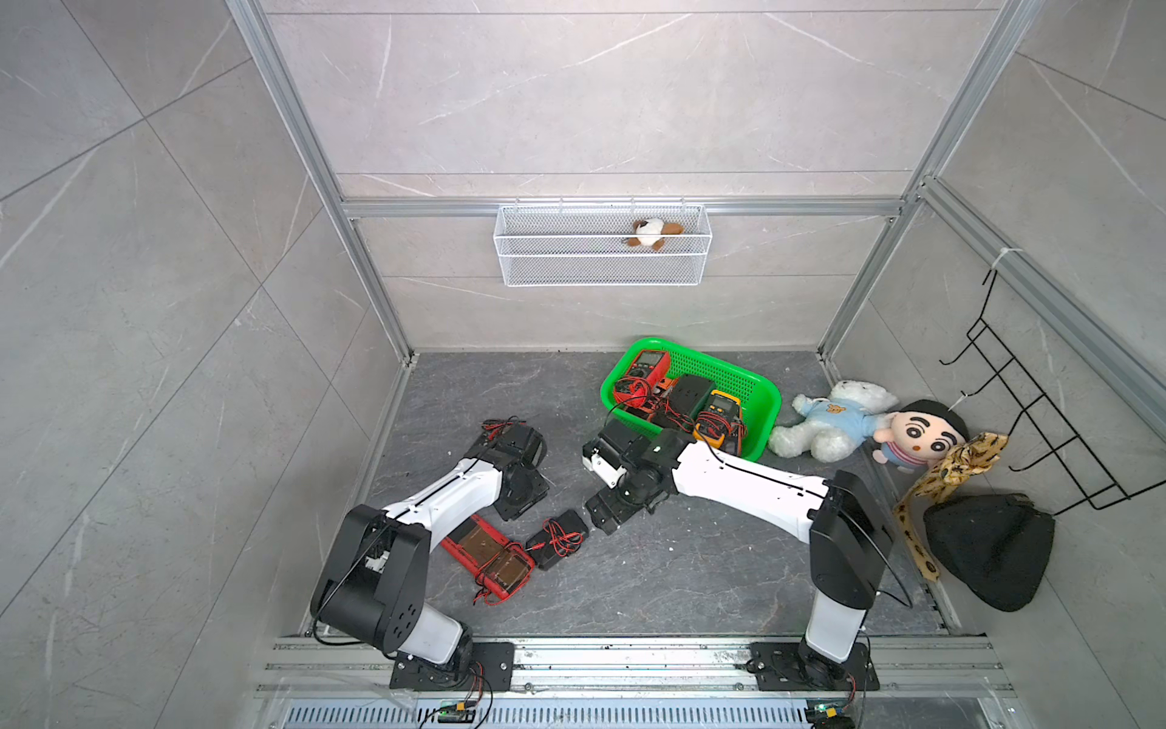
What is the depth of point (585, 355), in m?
1.22
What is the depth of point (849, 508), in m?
0.51
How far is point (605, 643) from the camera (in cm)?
78.3
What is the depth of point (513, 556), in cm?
83.2
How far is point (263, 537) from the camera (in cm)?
75.2
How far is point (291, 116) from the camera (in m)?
0.79
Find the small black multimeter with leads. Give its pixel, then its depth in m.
(559, 536), 0.855 m
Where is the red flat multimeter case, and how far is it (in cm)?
(500, 567), 81.8 cm
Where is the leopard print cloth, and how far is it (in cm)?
(949, 469), 77.1 cm
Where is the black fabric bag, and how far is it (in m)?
(1001, 545), 0.671 m
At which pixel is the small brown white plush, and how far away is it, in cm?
(647, 232), 88.4 cm
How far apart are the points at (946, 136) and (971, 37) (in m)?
0.15
